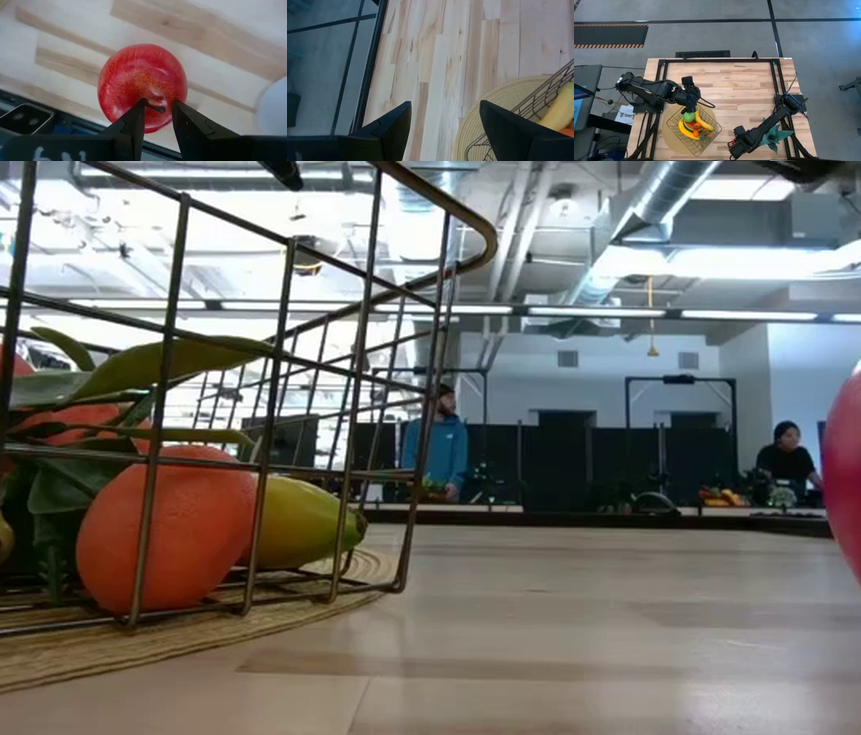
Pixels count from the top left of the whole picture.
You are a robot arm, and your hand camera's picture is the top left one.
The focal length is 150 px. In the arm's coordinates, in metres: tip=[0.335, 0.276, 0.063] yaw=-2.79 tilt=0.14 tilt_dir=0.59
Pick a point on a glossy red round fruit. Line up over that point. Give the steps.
Glossy red round fruit: at (143, 82)
Going straight down, the gripper lands at: (159, 105)
Gap right in the image ~ -0.011 m
Gap up in the image ~ 0.019 m
Image right, in the arm's axes = (cos(yaw), sin(yaw)) = (cos(-2.79), sin(-2.79)) = (-0.939, -0.344)
Image up, in the arm's axes = (-sin(yaw), cos(yaw)) = (0.344, -0.939)
Move = gap right * image right + gap up * image up = -0.011 * (-0.939, -0.344) + 0.019 * (0.344, -0.939) = (0.017, -0.014) m
Goal = tip + move = (0.335, 0.276) + (0.017, -0.014) = (0.352, 0.262) m
Length of the move = sqrt(0.017**2 + (-0.014)**2) = 0.022 m
Already lined up (within 0.02 m)? 0.022 >= 0.02, so no
